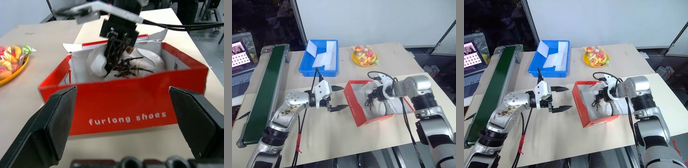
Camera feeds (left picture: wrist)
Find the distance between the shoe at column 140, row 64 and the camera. I'd estimate 9.0 inches.
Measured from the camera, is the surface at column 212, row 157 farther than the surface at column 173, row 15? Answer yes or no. No.
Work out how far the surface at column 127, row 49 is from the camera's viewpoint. Looks like 8.8 inches.
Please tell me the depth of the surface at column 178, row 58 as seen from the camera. 8.4 inches, roughly.
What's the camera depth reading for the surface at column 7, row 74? Maybe 12.9 inches.
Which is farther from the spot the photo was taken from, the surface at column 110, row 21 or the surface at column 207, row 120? The surface at column 110, row 21 is more distant.
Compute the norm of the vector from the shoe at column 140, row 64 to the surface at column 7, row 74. It's about 12.4 inches.
